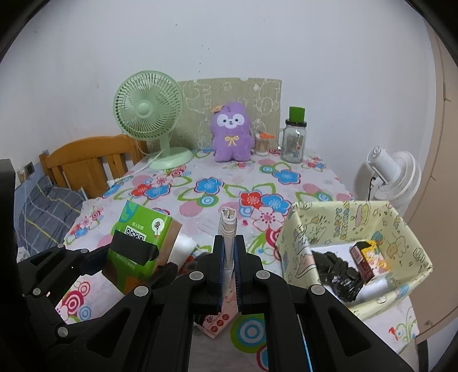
Query: ok so the small printed carton near (369,262) and the purple plush toy near (232,134), which one is further away from the camera in this shot
Result: purple plush toy
Query: Which one is more in the foreground, the black crumpled bag near (335,272) or the thin folded white pouch near (228,229)?
Result: thin folded white pouch
Query: depth from camera for the yellow fabric bin near (326,226)
In inches, please.
Result: 9
Query: What does the purple plush toy near (232,134) measure across (inches)?
Result: 5
